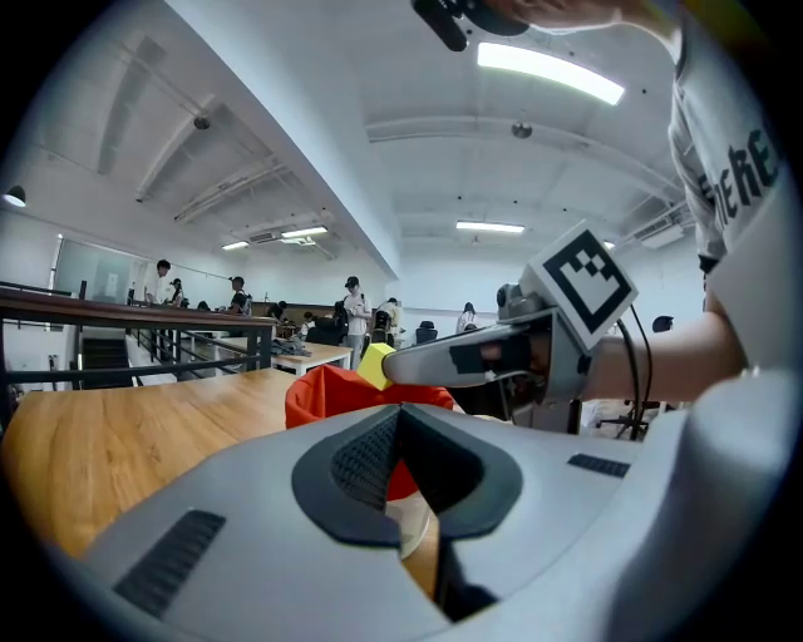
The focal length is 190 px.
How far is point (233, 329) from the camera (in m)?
0.778
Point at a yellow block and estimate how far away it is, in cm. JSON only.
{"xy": [373, 363], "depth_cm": 15.7}
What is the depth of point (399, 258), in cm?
410.6
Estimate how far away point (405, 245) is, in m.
4.571
